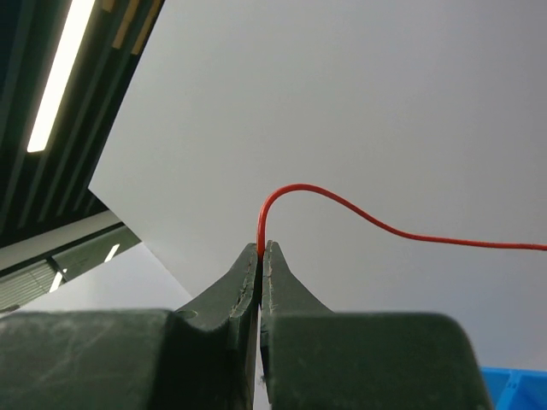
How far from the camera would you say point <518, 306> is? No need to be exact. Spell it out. six hundred eighty-eight millimetres
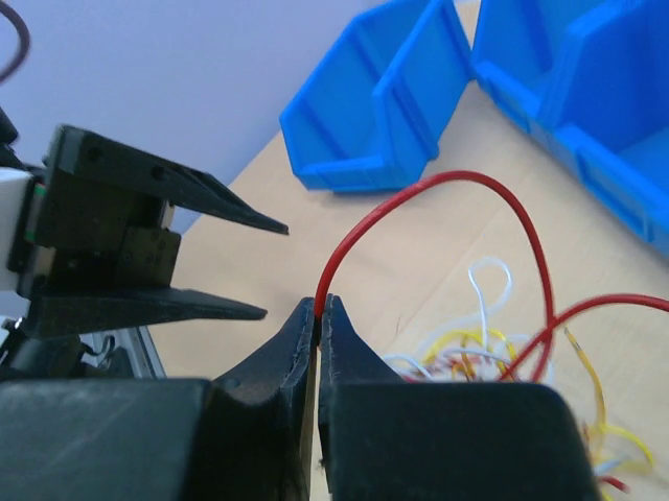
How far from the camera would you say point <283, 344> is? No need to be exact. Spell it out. ninety-eight millimetres
